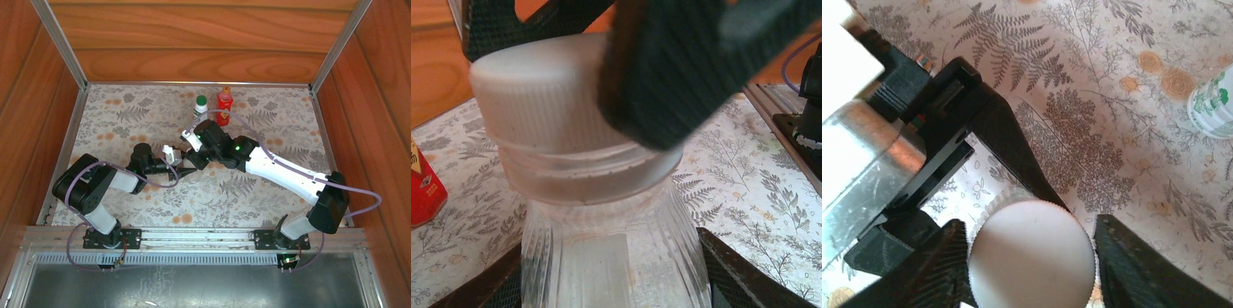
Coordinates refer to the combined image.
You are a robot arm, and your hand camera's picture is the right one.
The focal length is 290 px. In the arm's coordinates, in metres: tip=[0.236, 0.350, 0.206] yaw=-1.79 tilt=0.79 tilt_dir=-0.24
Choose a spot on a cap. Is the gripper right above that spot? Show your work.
Cap: at (1031, 257)
Spot straight below the gripper: (1031, 230)
Offset right in the image ≈ 0.000 m
Offset up in the image ≈ -0.008 m
Image right, in the arm's axes = (cos(yaw), sin(yaw)) = (cos(-1.79), sin(-1.79)) = (-0.217, -0.976)
Image up, in the arm's axes = (-sin(yaw), cos(yaw)) = (0.976, -0.217)
Move = offset right × image right + offset up × image up = 0.000 × (-0.217, -0.976) + (-0.008) × (0.976, -0.217) = (-0.008, 0.002) m
Goal = tip + move = (0.236, 0.350) + (-0.008, 0.002) = (0.228, 0.352) m
Distance to move = √((-0.008)² + 0.002²) = 0.008 m
Lined up (within 0.02 m)? 0.008 < 0.02, so yes
